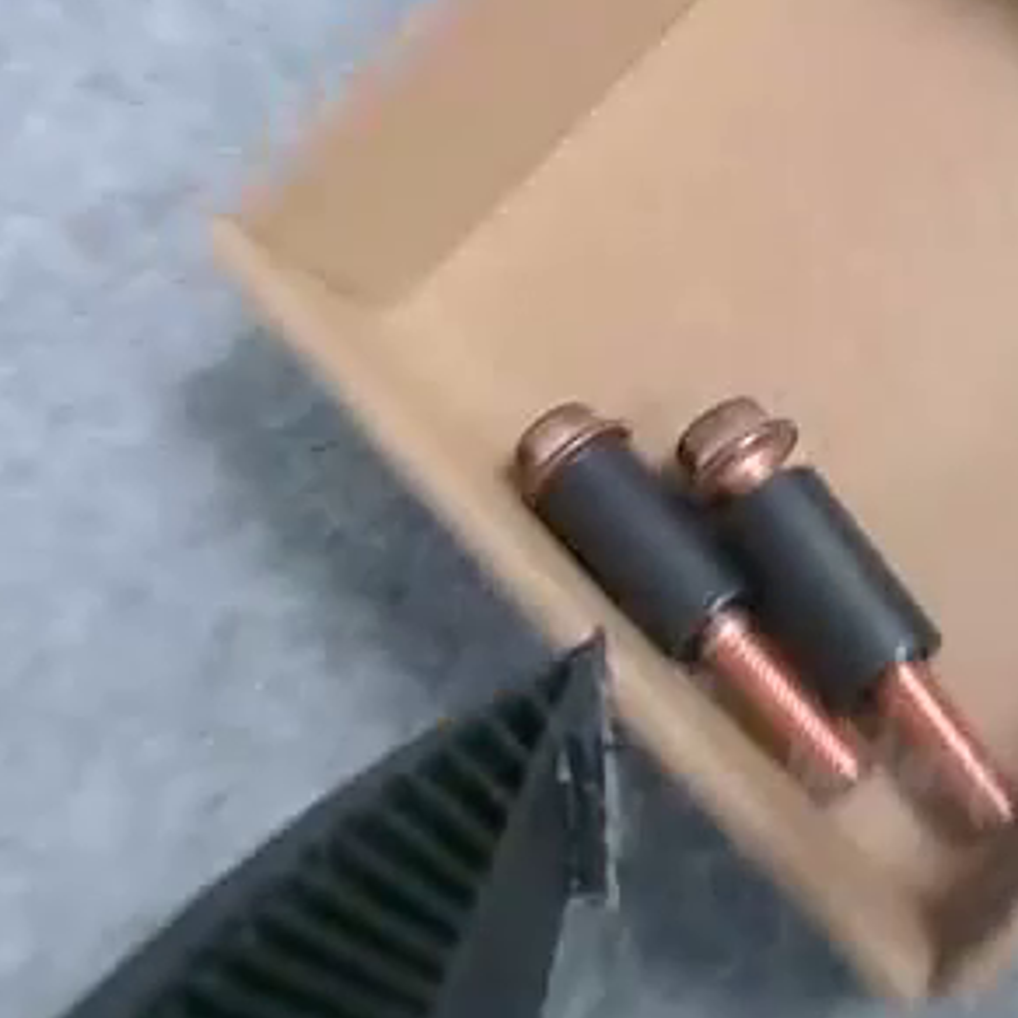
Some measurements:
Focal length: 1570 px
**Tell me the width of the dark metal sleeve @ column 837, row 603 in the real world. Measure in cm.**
1.9 cm

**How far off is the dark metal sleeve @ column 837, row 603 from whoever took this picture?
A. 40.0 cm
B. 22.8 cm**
B. 22.8 cm

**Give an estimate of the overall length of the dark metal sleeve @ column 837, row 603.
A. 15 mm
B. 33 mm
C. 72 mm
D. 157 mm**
B. 33 mm

